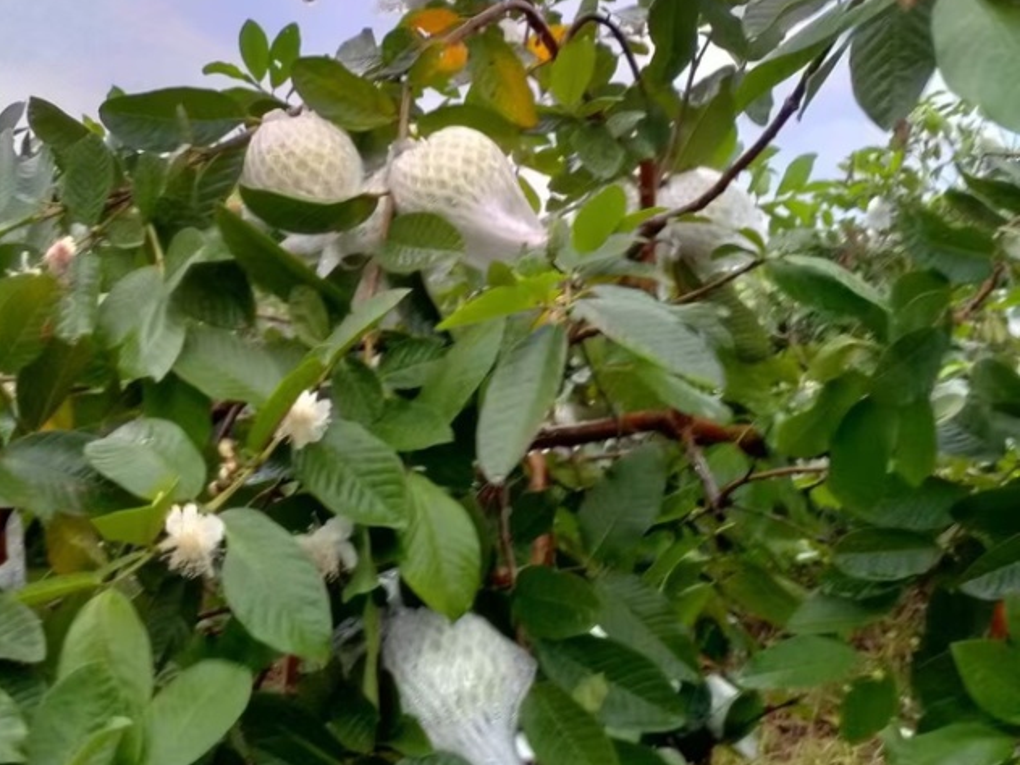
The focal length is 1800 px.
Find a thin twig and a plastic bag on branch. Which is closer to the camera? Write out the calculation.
Thin twig: at (741, 159), depth ≈ 137.5 cm
Plastic bag on branch: at (464, 699), depth ≈ 103.4 cm
Comparison: 103.4 < 137.5
Closer: plastic bag on branch
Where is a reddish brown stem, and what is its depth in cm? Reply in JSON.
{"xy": [653, 427], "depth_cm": 134.2}
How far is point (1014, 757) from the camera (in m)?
1.128
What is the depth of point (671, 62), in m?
1.399
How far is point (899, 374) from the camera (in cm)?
114.2
